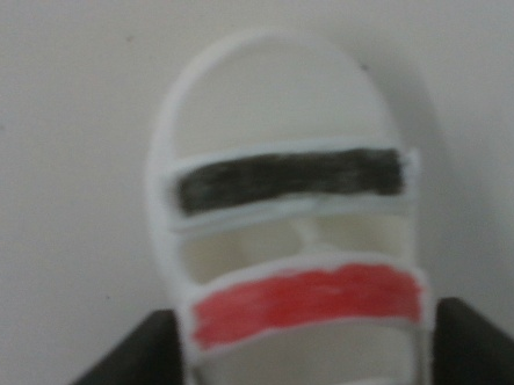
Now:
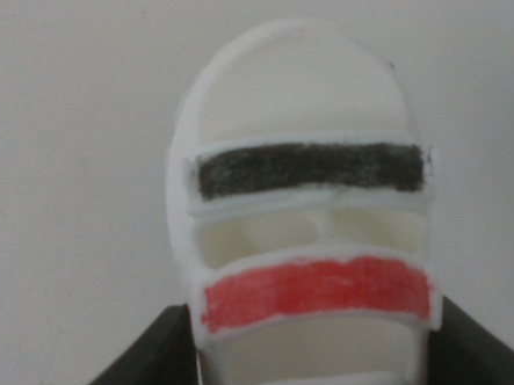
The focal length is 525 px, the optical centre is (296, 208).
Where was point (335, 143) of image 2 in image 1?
moved
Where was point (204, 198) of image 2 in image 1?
moved
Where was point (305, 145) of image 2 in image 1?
moved
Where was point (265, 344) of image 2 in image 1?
moved
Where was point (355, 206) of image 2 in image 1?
moved
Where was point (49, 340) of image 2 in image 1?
out of view
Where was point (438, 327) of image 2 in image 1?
on the gripper
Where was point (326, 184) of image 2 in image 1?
moved
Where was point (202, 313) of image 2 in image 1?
moved
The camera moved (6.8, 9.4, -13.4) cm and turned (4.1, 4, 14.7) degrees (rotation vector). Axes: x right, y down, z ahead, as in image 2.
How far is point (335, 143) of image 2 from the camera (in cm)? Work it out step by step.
In image 1: it moved, so can't triangulate
Depth by eye ≈ 10.0 cm
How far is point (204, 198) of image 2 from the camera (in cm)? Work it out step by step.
In image 1: it moved, so can't triangulate
Depth by eye ≈ 9.9 cm
